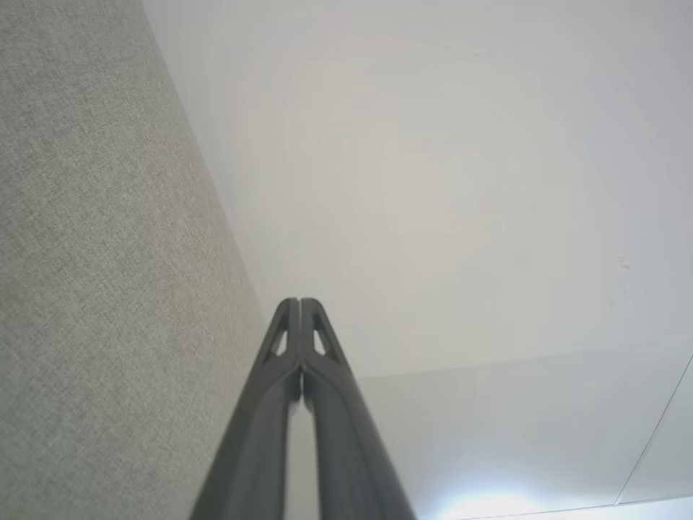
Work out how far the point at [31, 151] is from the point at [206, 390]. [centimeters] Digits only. 19.7
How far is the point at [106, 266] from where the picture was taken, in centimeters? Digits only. 18.4
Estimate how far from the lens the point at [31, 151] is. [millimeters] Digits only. 150
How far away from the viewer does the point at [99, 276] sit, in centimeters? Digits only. 17.8
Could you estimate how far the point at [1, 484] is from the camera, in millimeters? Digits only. 109
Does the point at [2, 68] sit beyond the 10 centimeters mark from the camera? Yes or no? yes
